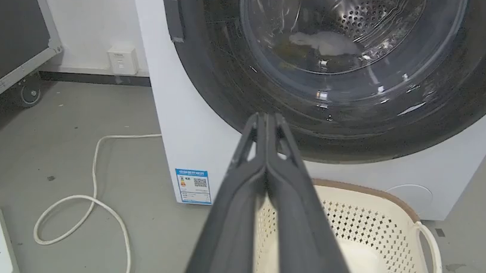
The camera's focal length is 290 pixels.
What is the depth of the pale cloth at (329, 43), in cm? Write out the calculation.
Real size ≈ 10.1 cm
Edges: (291, 43), (354, 43)
Size in pixels = 354 − 291 = 63 px
Depth = focal length × real size ÷ size in pixels = 290 × 10.1 ÷ 63 = 46.5 cm
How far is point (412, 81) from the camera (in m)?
0.45
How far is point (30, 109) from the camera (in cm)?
103.6
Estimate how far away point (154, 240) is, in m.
0.63
